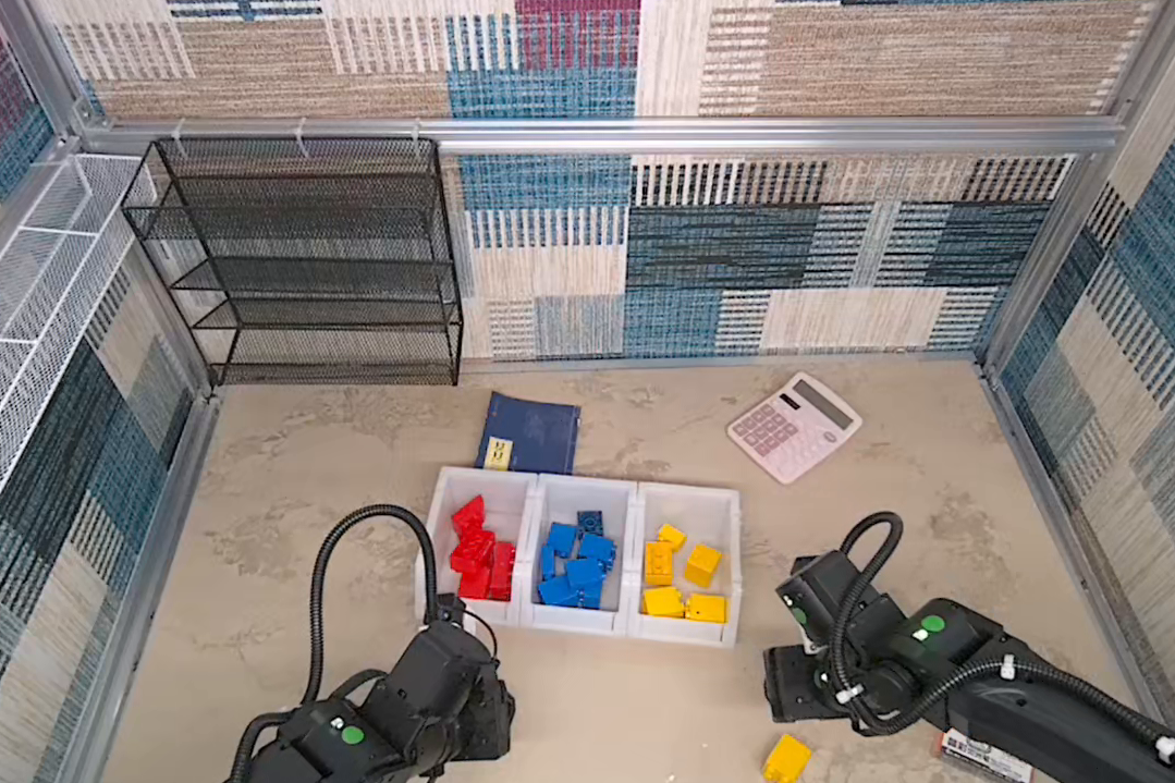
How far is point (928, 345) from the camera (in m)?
1.257
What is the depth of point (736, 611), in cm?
90.3
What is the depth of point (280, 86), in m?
0.926
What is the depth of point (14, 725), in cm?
84.5
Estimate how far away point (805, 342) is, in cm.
125.6
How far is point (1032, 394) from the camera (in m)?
1.181
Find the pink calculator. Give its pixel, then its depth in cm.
(786, 432), 111.8 cm
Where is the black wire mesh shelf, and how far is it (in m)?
(285, 259), 1.118 m
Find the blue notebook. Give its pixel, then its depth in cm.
(517, 433), 113.5 cm
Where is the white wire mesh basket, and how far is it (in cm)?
(54, 268), 85.2 cm
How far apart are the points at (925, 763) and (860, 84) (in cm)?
75.0
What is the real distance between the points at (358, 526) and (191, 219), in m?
0.560
